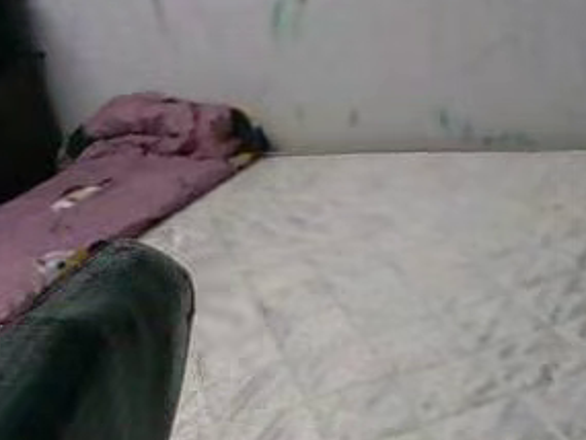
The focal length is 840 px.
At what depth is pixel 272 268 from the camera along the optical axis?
1.217 m

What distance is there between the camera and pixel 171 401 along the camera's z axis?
0.325 ft

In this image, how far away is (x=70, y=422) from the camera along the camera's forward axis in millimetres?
70

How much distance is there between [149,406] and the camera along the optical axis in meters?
0.090

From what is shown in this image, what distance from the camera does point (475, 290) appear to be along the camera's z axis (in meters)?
1.012

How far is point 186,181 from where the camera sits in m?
1.592

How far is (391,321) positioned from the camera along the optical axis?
3.260ft

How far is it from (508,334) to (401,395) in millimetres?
149

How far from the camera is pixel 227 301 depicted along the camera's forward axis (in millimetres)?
1159

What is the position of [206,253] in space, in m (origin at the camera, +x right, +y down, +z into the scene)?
(-0.132, 0.054, 1.336)

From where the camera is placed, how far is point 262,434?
0.850 metres

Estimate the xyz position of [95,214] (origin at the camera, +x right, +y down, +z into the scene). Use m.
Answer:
(-0.347, -0.008, 1.545)

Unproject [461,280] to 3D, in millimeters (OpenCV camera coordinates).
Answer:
(215, 77, 1043)
